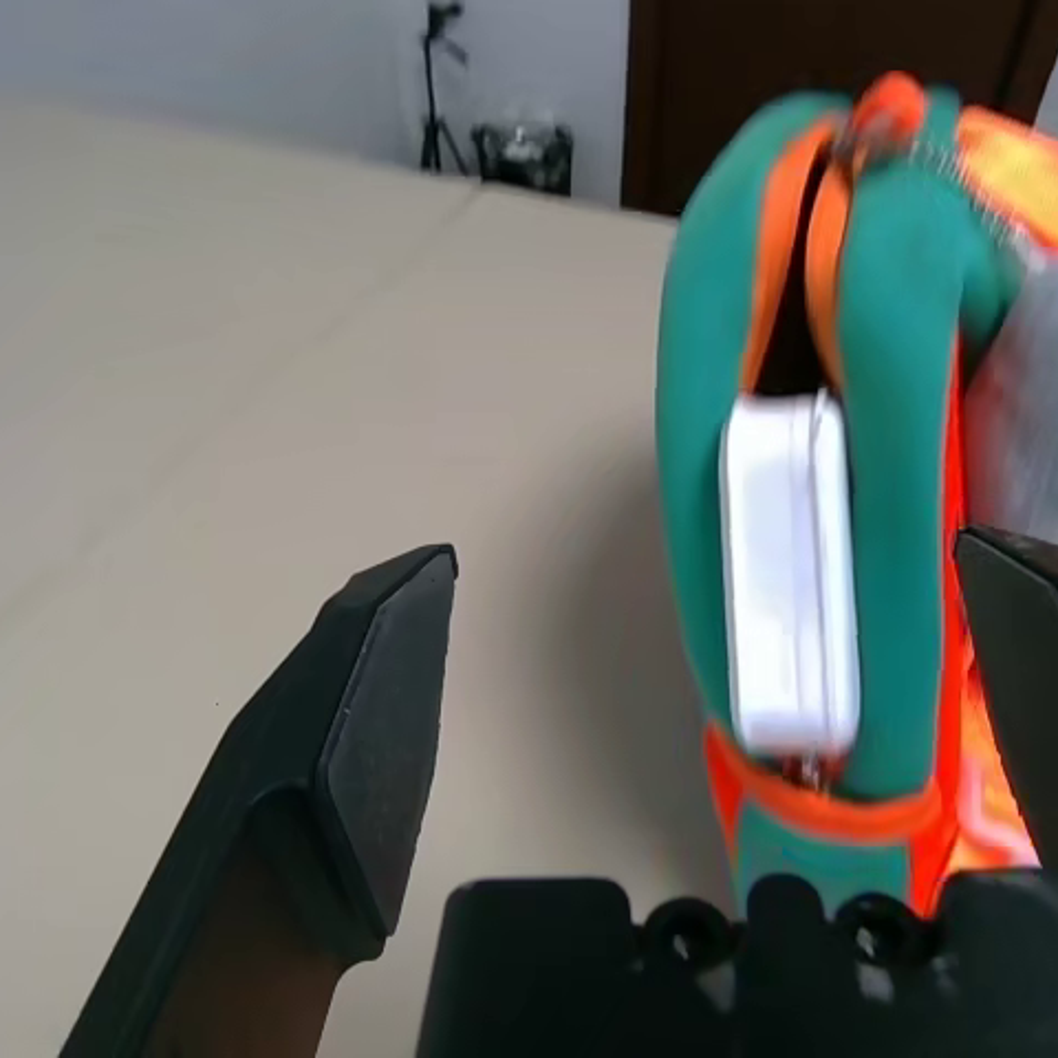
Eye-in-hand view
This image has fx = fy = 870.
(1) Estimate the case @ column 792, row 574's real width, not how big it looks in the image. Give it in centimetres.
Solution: 3.0 centimeters.
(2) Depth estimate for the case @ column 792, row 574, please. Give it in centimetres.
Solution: 20.4 centimeters.
